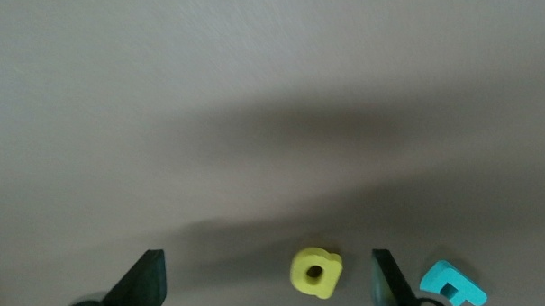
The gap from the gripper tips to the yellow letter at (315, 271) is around 5 centimeters.
